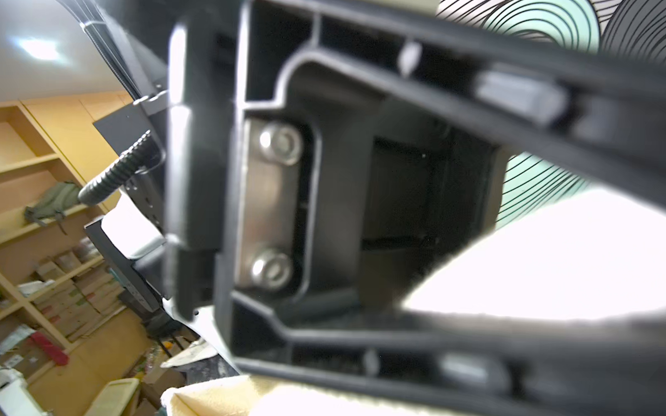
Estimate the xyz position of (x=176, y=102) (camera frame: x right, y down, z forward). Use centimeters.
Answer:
(-3.2, -2.0, 6.1)

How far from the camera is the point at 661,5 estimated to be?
13.32 inches

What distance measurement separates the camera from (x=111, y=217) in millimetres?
318

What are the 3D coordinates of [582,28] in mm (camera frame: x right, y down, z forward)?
(346, -233, 373)

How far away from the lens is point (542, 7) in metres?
0.38

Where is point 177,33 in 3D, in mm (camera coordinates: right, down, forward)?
(-32, -34, 61)

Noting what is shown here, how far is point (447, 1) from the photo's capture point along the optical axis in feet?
1.35

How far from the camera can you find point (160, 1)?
11.2 cm

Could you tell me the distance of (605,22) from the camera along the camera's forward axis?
0.36 m

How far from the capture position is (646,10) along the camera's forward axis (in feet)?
1.13

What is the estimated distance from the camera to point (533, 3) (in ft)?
1.25

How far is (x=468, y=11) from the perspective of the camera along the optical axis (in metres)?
0.41
